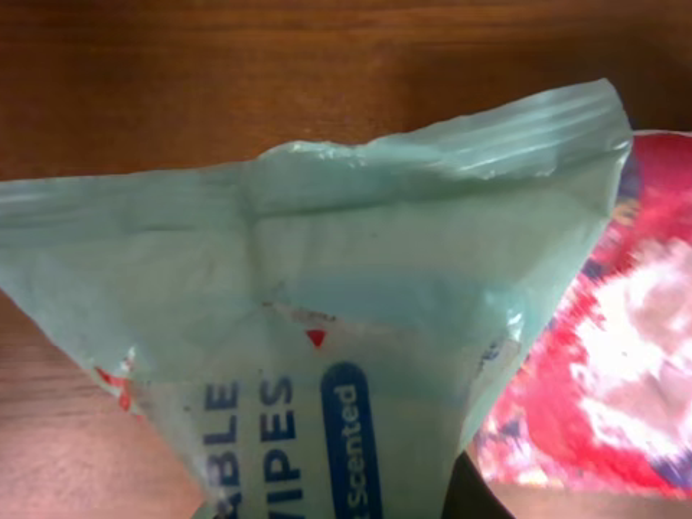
Input: Which one is closer up, point (62, 400) or point (606, 260)?
Output: Point (606, 260) is nearer.
Input: Which one is closer up, point (676, 398) or point (309, 437)?
Output: Point (309, 437) is nearer.
Input: Which one is closer up, point (580, 260) or point (506, 87)?
Output: Point (580, 260) is nearer.
Input: Depth estimate for point (681, 463), please.
Output: Depth: 0.157 m.
Input: What's the straight distance from point (580, 260) over to point (681, 463)?
Output: Approximately 0.088 m.
